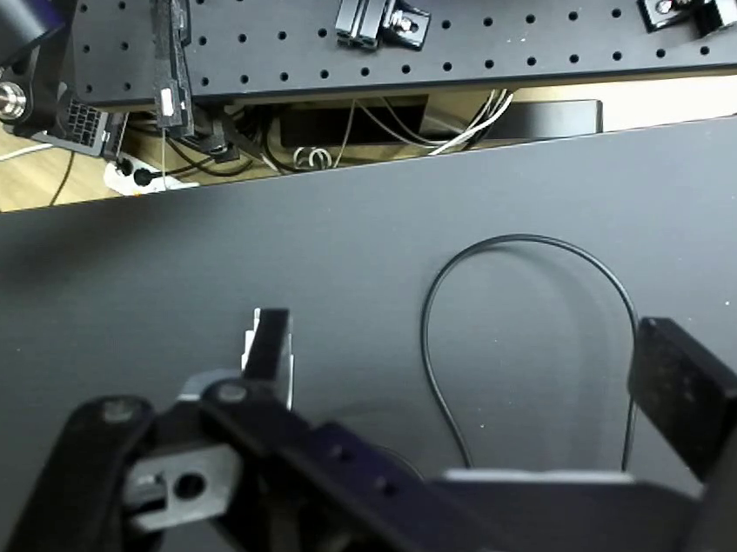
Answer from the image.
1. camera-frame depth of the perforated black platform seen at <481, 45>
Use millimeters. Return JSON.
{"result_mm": 476}
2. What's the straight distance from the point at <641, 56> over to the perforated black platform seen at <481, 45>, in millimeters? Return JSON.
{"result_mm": 116}
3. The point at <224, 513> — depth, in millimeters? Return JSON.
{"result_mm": 115}
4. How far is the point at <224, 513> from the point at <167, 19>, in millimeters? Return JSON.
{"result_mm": 423}
